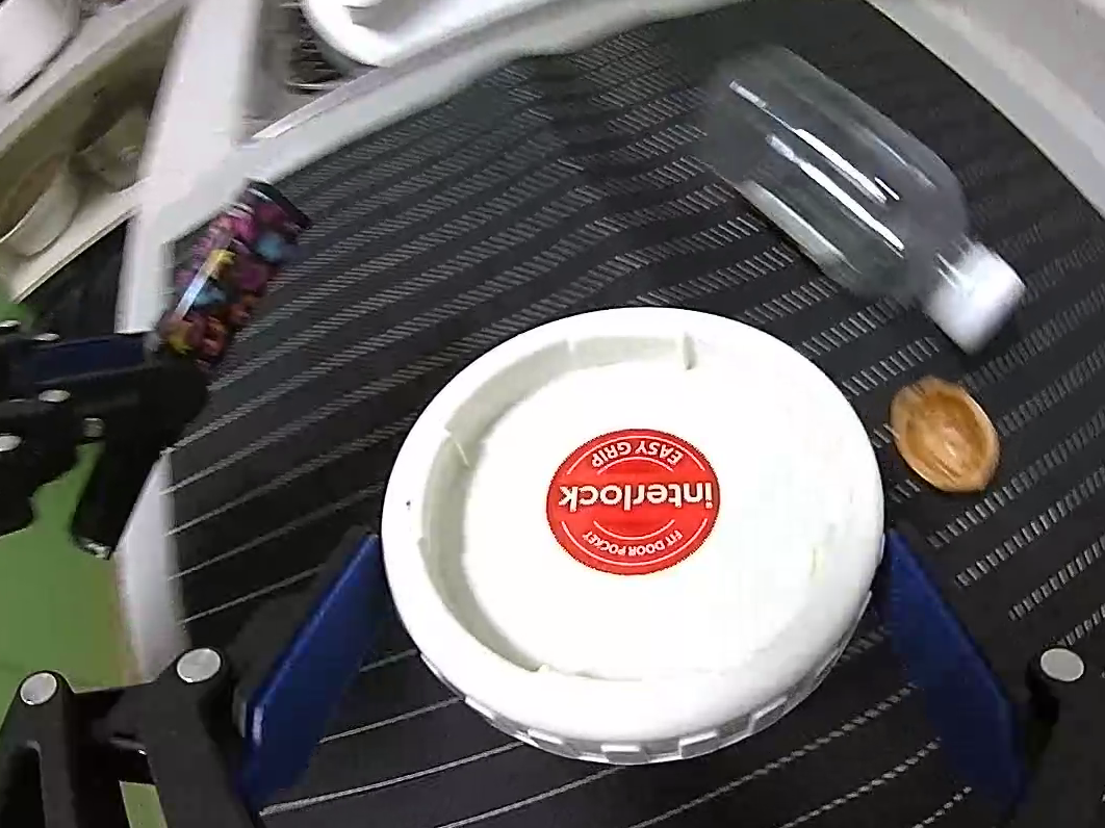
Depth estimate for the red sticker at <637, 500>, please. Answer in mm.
Around 116 mm.

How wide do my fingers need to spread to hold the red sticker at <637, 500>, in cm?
About 3.2 cm.

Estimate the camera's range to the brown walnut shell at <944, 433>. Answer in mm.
188 mm from the camera.

